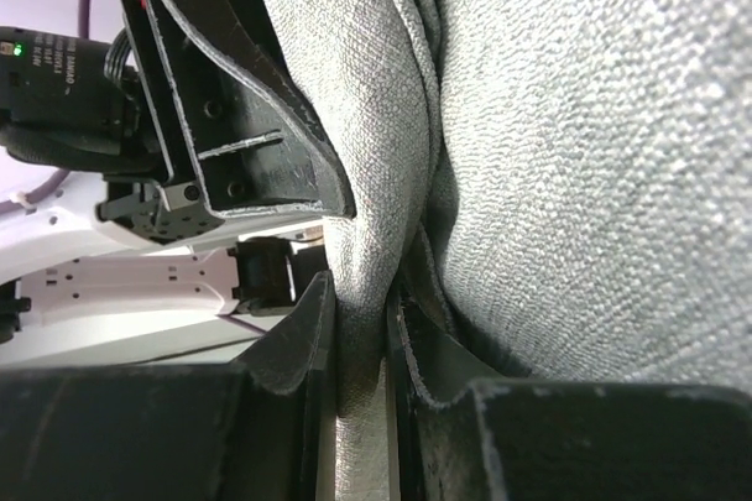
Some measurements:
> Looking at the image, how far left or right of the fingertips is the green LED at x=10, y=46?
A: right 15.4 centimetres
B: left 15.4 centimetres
B: left 15.4 centimetres
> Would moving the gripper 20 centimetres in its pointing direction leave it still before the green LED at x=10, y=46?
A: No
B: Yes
A: No
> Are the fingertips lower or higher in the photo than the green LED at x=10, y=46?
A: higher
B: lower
B: lower
